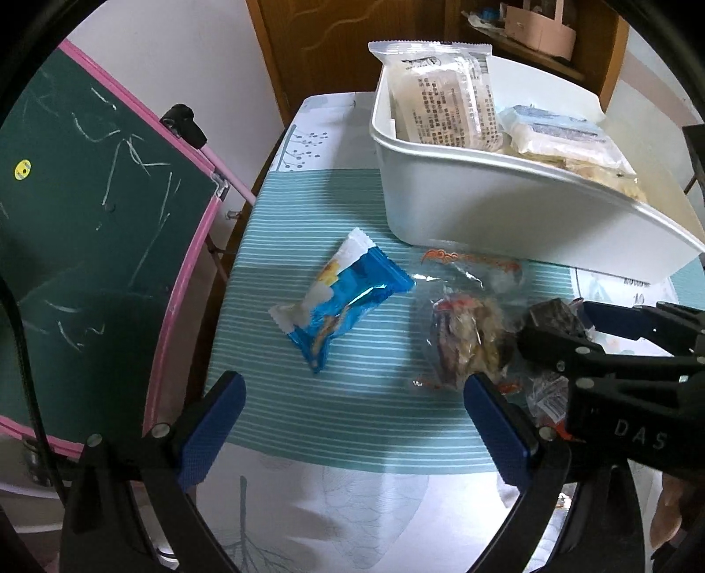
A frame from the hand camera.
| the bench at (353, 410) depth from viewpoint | 14.3 cm |
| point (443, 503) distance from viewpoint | 11.3 cm |
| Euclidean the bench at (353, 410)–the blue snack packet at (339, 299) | 6.2 cm |
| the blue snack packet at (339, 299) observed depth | 14.3 cm |
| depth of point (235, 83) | 76.7 cm |
